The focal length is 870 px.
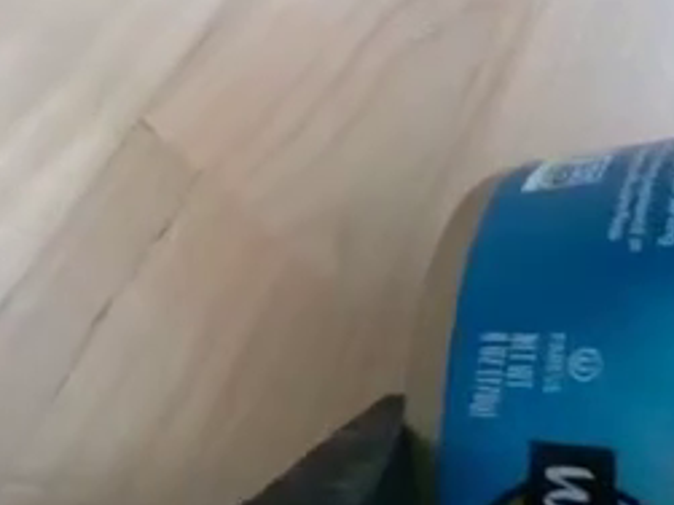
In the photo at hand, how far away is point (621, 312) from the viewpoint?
0.277 ft

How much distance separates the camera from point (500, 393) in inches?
3.49

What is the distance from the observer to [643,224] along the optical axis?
89mm

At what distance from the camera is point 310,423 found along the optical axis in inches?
4.72

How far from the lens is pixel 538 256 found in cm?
9.4

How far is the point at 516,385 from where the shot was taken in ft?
0.29

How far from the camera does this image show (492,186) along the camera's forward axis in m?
0.11

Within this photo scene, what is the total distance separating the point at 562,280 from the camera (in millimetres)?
91
